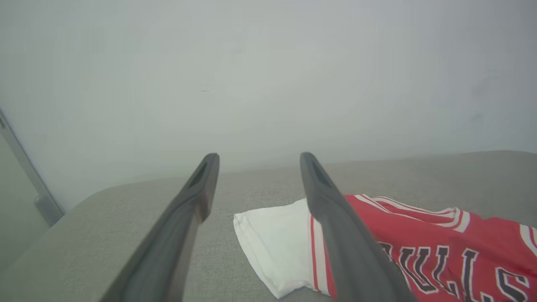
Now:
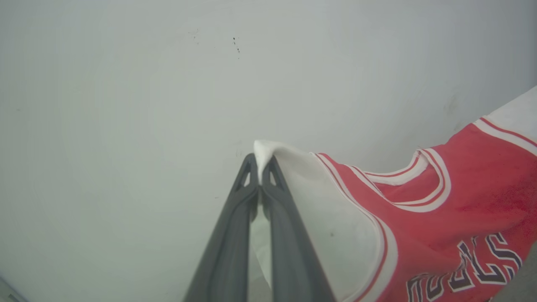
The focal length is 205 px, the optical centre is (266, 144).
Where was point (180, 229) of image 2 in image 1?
[153, 118]
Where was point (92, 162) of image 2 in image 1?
[79, 22]
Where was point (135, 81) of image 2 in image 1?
out of view
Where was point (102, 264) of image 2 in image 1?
[74, 133]
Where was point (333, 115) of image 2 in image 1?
[333, 39]
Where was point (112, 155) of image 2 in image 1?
[99, 19]
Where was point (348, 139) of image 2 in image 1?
[341, 72]
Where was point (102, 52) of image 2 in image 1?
out of view
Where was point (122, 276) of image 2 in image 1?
[91, 151]
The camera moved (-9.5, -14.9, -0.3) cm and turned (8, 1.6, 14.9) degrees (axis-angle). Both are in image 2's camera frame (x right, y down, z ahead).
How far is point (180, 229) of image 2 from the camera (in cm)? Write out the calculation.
Match in image 1: (153, 118)
Lens distortion: small
Without the rotation = (153, 118) rotated by (-8, -1.6, -14.9) degrees = (146, 177)
Shift in y = 177 - 229 = -52 px
Pixels from centre = 177 - 144 = 33 px
Depth = (focal length * move down - pixels from centre * move ahead) / shift = (205 * (-14.9) - 33 * (-0.3)) / (-52) = (-3054.5 - (-9.9)) / (-52) = -3044.6 / (-52) = 58.5 cm
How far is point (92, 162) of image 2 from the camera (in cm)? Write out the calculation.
Match in image 1: (79, 22)
Lens distortion: too large to triangulate
Depth: about 49.7 cm
